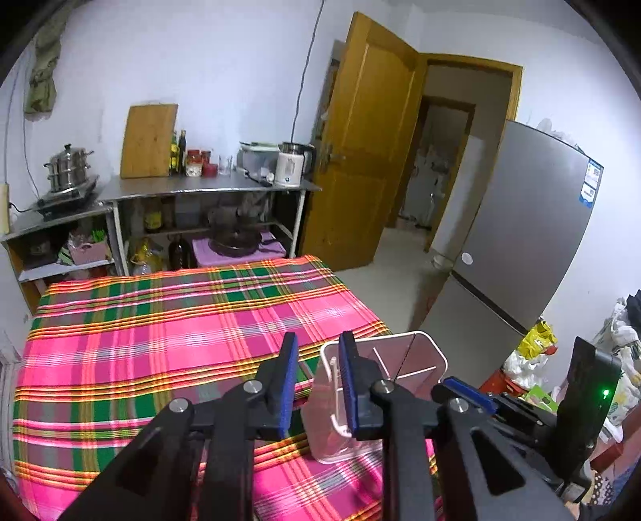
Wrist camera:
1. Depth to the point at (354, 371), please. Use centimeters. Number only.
8.8
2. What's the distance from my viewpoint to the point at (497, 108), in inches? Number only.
64.1
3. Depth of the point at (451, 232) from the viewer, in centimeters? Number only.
259.0
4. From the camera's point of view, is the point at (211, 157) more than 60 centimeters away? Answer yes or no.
yes
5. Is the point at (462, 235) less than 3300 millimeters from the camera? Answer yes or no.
yes
